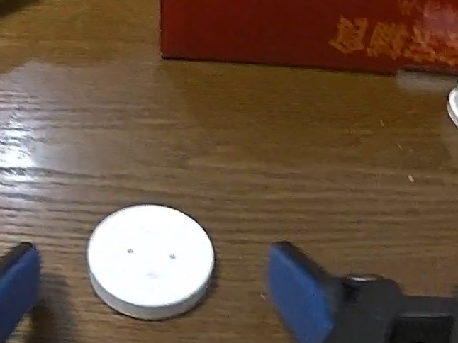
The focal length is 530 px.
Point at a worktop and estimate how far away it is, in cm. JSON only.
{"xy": [87, 110], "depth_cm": 23.6}
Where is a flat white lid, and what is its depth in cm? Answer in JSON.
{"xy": [151, 271], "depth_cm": 16.1}
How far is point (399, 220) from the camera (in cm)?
19.1
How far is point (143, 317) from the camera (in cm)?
15.6
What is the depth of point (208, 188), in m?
0.202
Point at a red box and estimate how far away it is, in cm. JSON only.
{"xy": [371, 4], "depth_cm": 23.8}
